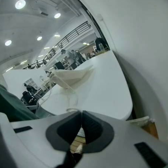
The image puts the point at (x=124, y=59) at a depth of 0.54 metres.
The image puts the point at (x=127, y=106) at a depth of 0.12 metres.
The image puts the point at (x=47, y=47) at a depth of 6.21 metres.
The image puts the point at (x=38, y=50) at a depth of 6.02 metres.
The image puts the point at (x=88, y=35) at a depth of 4.37 metres.
